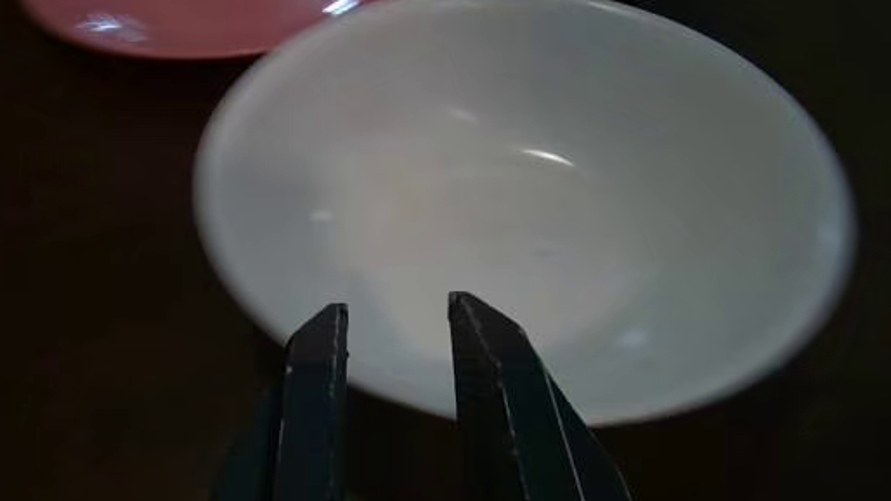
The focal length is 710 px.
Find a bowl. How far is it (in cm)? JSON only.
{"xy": [562, 156], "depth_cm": 23.1}
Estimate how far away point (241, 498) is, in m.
0.07
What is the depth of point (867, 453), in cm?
17.5
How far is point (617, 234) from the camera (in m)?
0.21
